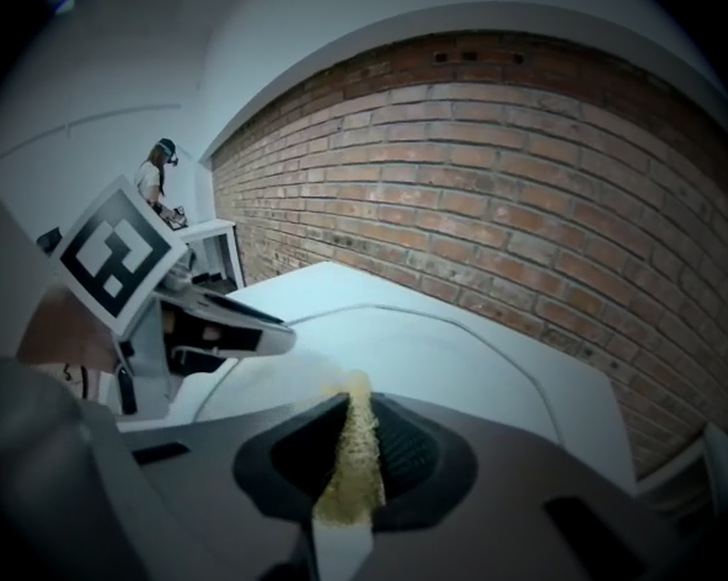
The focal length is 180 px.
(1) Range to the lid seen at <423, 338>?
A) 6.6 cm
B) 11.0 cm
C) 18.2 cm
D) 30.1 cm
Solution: D
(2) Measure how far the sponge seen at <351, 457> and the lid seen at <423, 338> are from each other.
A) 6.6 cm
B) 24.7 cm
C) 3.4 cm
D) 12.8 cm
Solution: B
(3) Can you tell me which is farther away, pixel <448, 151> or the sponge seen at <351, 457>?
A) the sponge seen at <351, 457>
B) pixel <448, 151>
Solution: B
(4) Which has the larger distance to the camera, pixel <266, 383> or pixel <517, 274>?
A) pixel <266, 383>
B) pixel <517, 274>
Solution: B
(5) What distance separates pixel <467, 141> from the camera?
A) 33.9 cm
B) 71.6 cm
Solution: A
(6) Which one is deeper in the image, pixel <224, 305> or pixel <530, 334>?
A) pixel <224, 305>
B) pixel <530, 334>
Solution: B
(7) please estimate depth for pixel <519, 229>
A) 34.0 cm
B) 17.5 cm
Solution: A
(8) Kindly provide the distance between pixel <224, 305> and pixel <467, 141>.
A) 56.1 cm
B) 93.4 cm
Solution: A
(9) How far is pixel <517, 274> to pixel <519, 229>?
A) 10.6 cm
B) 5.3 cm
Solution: A
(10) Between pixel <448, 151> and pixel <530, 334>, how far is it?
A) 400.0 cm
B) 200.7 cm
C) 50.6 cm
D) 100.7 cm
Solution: C
